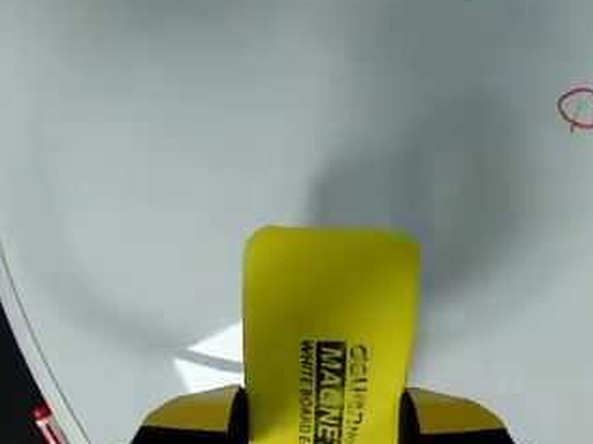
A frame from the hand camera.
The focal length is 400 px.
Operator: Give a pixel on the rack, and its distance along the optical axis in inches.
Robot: not visible
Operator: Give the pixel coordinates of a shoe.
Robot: shoe not visible
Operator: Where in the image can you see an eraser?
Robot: x=326, y=382
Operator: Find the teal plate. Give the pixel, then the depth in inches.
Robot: not in frame
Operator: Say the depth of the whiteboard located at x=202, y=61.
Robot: approx. 7.3 inches
